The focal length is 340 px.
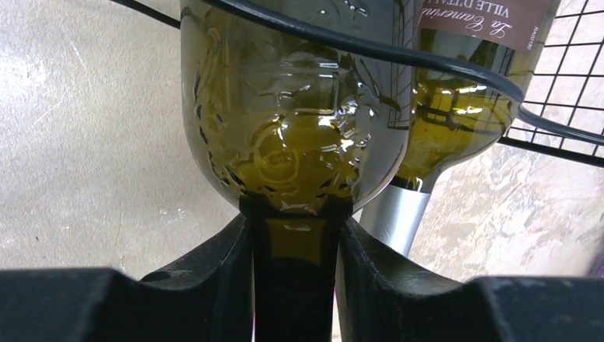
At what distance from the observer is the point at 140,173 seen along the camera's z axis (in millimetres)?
164

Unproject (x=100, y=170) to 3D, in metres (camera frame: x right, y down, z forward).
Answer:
(-0.095, 0.000, 0.157)

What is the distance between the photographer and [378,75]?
9.9 centimetres

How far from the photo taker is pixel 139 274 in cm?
17.9

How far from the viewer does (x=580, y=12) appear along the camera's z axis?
0.250 m

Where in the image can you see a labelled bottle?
[460, 90]

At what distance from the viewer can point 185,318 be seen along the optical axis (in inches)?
2.05

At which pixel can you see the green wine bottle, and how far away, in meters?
[297,98], 0.094 meters

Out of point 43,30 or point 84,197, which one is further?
point 84,197

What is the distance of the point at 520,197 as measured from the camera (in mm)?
289

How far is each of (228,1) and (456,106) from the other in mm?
102

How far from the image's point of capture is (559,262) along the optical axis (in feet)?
1.142

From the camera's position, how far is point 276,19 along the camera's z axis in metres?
0.088

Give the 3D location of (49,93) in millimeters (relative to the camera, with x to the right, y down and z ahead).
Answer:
(-107, -33, 140)

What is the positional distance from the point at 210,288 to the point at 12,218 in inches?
5.57

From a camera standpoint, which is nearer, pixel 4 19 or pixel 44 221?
pixel 4 19

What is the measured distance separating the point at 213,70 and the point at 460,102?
101mm

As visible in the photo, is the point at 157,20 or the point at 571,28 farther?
the point at 571,28

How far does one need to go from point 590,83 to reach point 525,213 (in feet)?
0.391
